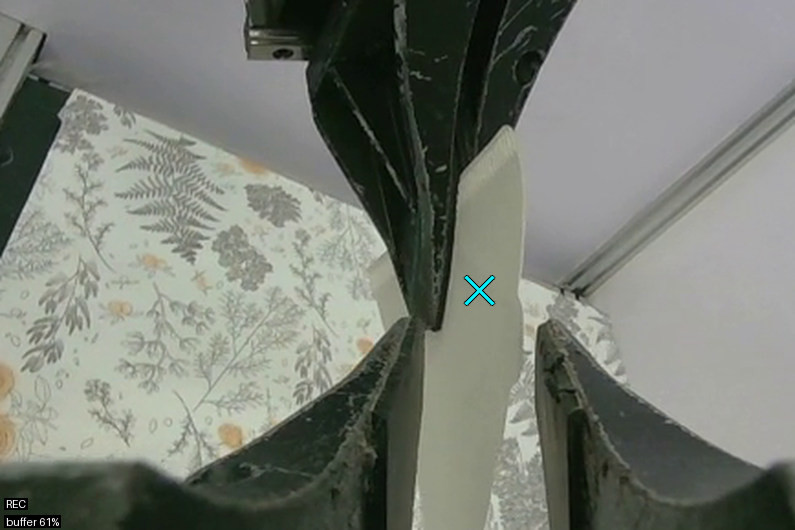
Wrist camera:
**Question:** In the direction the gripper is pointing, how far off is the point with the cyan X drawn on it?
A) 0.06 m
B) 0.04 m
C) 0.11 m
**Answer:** B

